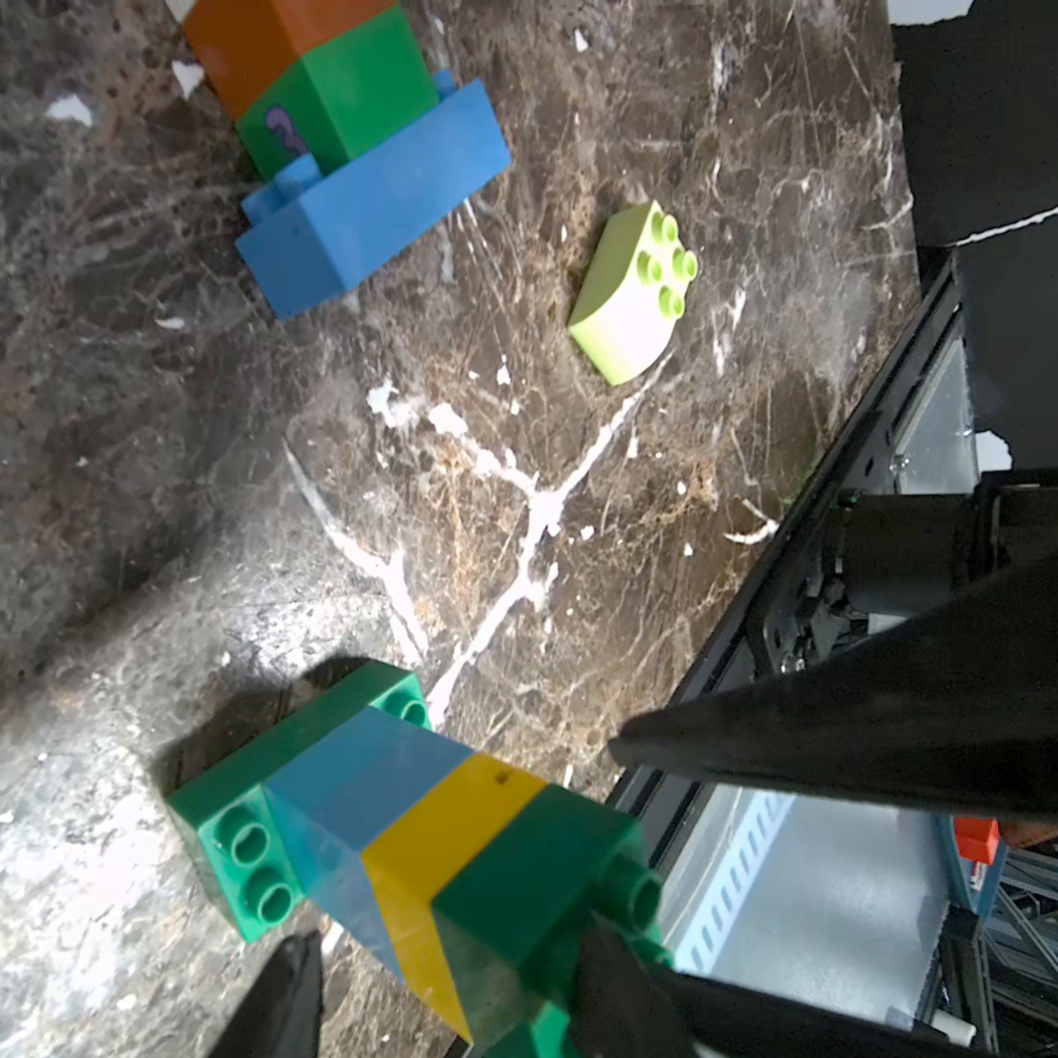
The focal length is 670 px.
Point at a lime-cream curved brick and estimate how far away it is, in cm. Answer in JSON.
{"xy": [636, 290], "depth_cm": 22.8}
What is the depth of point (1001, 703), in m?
0.07
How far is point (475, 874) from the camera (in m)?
0.11
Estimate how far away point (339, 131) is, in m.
0.14
